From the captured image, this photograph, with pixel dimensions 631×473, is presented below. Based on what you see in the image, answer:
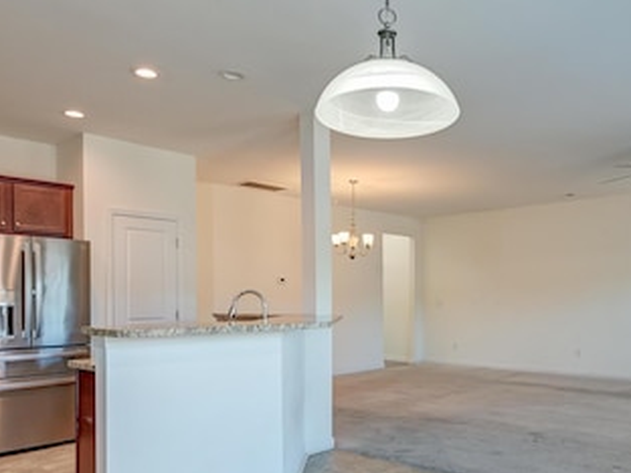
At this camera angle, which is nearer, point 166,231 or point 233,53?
point 233,53

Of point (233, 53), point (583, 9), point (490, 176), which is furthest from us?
point (490, 176)

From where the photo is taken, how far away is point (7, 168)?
19.1 ft

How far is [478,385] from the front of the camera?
24.7 feet

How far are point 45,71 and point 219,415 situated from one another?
259 centimetres

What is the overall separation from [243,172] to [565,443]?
465cm

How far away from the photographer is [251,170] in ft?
22.8

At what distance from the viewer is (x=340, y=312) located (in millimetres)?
9063

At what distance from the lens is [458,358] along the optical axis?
1003 centimetres

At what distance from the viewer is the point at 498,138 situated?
17.3 ft

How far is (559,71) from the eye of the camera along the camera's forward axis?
3.69 meters

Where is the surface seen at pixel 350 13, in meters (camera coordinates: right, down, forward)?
(0.22, -1.15, 3.12)

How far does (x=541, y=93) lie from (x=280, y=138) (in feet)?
8.12

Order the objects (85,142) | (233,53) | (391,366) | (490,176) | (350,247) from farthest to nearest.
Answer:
(391,366)
(350,247)
(490,176)
(85,142)
(233,53)

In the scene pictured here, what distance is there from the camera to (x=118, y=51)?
382cm

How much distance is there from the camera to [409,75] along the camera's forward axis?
6.26 ft

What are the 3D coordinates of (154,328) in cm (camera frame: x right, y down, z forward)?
(-72, 44, 278)

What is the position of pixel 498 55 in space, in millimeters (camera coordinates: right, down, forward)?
(1151, -1112, 3508)

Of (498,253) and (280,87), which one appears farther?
(498,253)

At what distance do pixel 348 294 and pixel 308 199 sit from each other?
4696mm

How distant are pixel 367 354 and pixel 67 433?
204 inches

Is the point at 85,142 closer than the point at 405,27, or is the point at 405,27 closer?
the point at 405,27

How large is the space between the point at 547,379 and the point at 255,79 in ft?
20.4
